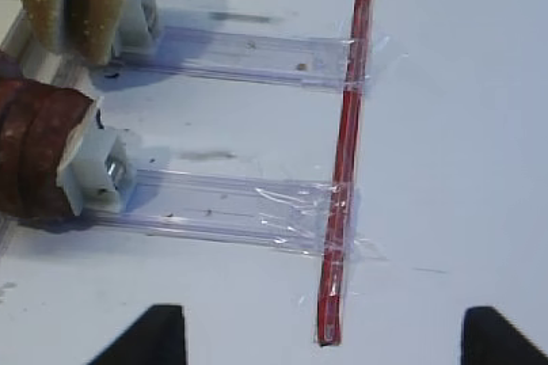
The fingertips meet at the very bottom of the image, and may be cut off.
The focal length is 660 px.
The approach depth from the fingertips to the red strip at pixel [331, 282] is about 17.5 centimeters.
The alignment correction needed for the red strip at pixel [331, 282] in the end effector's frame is 0.4 centimeters to the right and 9.0 centimeters down.
